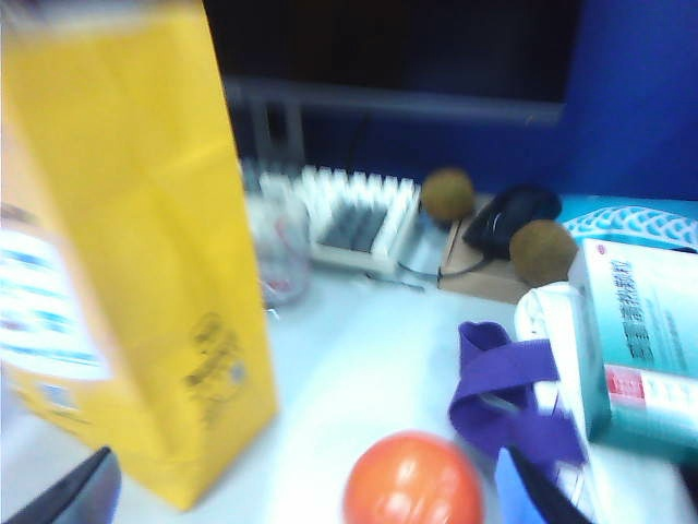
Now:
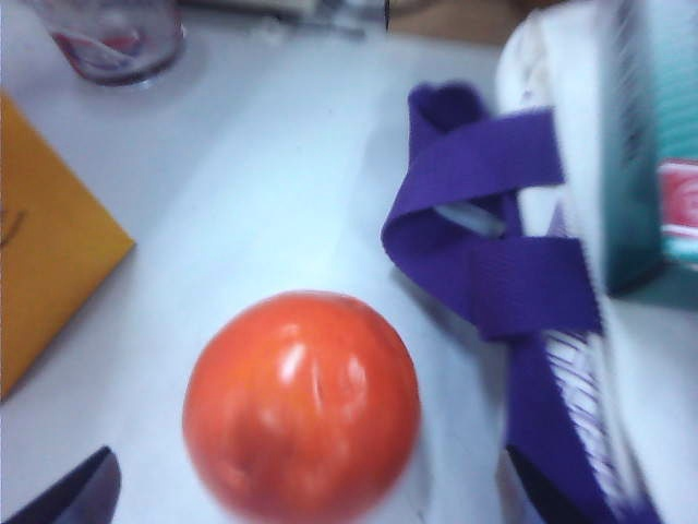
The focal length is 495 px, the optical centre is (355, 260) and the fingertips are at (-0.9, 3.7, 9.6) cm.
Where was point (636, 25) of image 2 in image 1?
[588, 299]
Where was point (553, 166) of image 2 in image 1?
[553, 371]
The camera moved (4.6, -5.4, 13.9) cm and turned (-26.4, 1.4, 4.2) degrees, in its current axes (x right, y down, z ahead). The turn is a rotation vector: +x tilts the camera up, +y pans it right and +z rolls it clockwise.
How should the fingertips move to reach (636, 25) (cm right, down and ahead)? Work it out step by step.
Same point in image 1: (588, 299)
Lens distortion: small
Without the rotation = (588, 299) rotated by (26.4, -1.4, -4.2) degrees = (585, 43)
Shift in x = 585 - 636 = -51 px
Pixels from centre = 585 - 355 = 230 px
Depth = (focal length * move right - pixels from centre * move ahead) / shift = (495 * 4.6 - 230 * 13.9) / (-51) = (2277 - 3197) / (-51) = -920 / (-51) = 18.0 cm
Right of the camera = (x - centre x) * depth / focal length = (636 - 355) * 18.0 / 495 = 10.2 cm
Down from the camera = (y - centre y) * depth / focal length = (25 - 260) * 18.0 / 495 = -8.5 cm
From the fingertips = (right, down, depth) - fingertips = (10.2, -8.5, 18.0) - (-0.9, 3.7, 9.6) = (11.1, -12.2, 8.4) cm
If I closed now, would that point be between the fingertips? no
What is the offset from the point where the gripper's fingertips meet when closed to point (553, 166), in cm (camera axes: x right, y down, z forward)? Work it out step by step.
Same point in image 1: (553, 371)
Lens distortion: small
Without the rotation = (553, 371) rotated by (26.4, -1.4, -4.2) degrees = (540, 124)
Shift in y = 124 - 166 = -42 px
Pixels from centre = 124 - 260 = -136 px
Depth = (focal length * move down - pixels from centre * move ahead) / shift = (495 * (-5.4) - (-136) * 13.9) / (-42) = (-2673 - (-1890.4)) / (-42) = -782.6 / (-42) = 18.6 cm
Right of the camera = (x - centre x) * depth / focal length = (553 - 355) * 18.6 / 495 = 7.4 cm
Down from the camera = (y - centre y) * depth / focal length = (166 - 260) * 18.6 / 495 = -3.5 cm
From the fingertips = (right, down, depth) - fingertips = (7.4, -3.5, 18.6) - (-0.9, 3.7, 9.6) = (8.3, -7.2, 9.0) cm
If I closed now, would that point be between the fingertips? no
